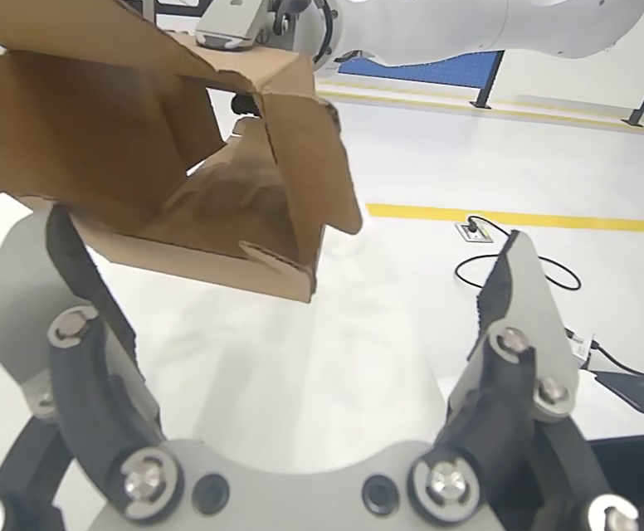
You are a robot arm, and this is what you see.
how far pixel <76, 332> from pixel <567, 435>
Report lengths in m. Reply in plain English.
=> Estimated: 0.10 m.
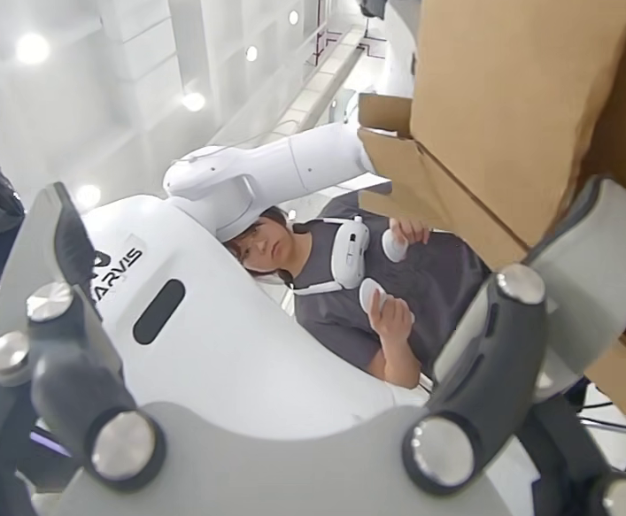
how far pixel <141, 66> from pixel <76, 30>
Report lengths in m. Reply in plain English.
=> Estimated: 0.79 m.
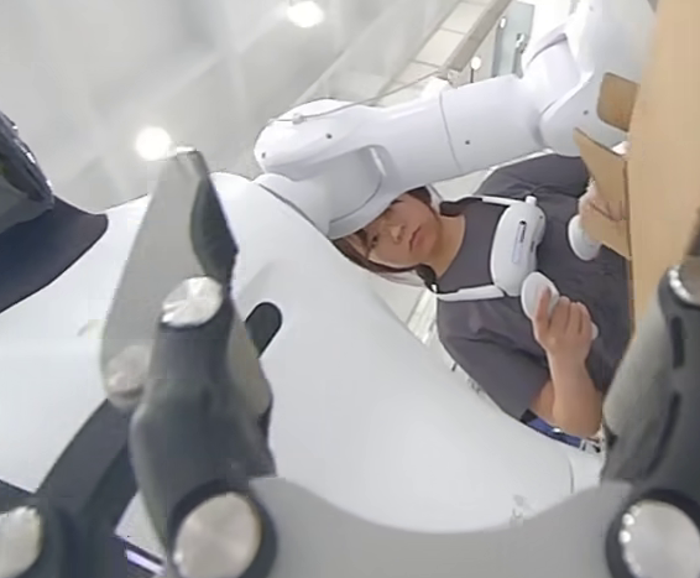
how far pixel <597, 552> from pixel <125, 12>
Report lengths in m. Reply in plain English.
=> Estimated: 5.33 m.
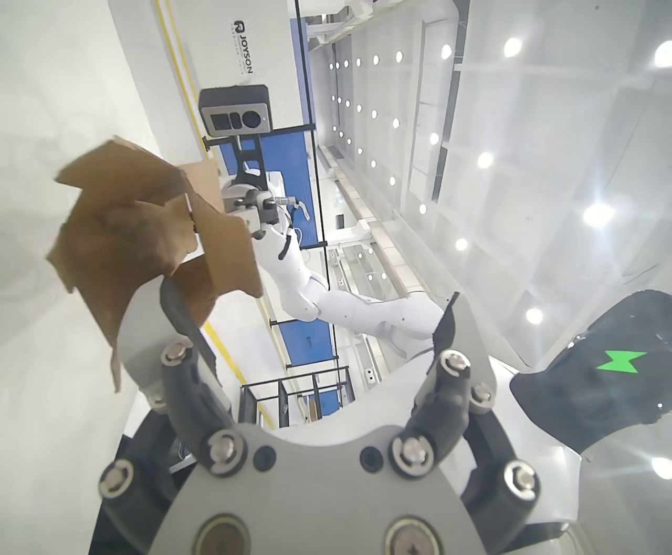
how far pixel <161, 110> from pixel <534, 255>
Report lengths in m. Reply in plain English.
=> Estimated: 4.95 m.
